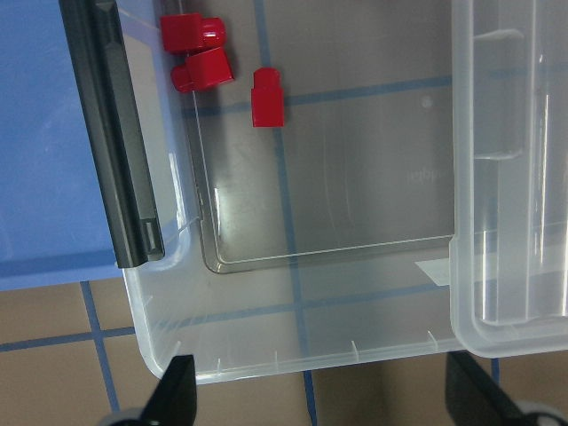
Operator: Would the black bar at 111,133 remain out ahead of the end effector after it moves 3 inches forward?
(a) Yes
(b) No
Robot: (a)
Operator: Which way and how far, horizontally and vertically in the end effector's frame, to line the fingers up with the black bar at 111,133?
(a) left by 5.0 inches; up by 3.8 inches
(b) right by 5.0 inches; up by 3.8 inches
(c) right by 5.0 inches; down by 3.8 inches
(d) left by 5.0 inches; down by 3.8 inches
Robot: (a)
